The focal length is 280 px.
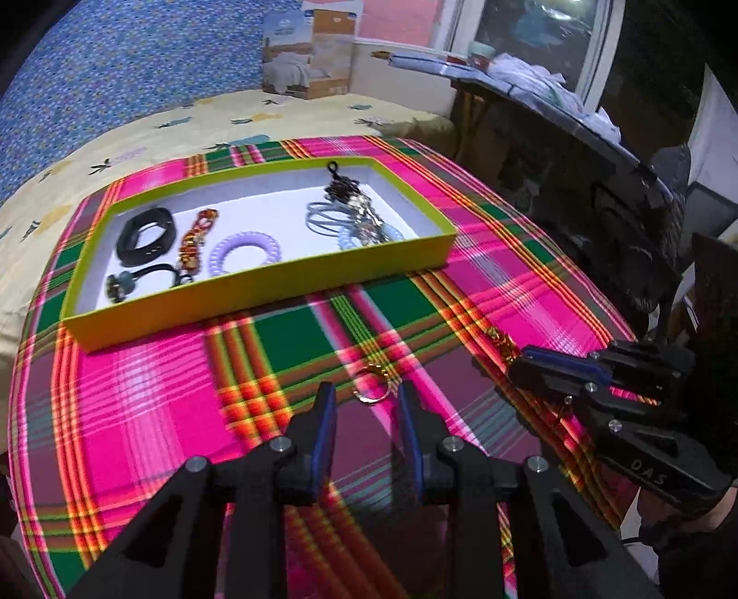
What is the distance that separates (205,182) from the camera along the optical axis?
21.4 cm

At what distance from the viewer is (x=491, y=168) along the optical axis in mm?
1078

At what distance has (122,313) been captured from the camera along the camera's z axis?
0.113m

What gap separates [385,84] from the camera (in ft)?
3.536

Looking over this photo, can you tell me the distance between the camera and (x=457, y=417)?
0.464 ft

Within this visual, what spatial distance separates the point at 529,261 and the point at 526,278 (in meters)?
0.038

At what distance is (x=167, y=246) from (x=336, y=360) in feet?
0.533

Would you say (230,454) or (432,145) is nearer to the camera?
(230,454)

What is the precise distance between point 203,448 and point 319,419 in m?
0.069

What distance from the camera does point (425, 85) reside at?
0.981 metres

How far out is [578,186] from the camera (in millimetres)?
600

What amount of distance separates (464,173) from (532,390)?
370 millimetres

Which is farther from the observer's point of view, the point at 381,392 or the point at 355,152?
the point at 355,152

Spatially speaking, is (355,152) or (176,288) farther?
(355,152)

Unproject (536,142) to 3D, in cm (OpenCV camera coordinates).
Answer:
(72.6, -73.9, 87.3)

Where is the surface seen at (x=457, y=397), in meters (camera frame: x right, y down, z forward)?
(0.052, 0.046, 0.149)

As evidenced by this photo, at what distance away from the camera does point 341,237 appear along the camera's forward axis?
0.693 feet

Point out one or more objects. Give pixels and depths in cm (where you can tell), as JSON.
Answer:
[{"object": "lime-green cardboard tray", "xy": [258, 290], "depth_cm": 15.3}, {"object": "small gold ring", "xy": [371, 391]}]
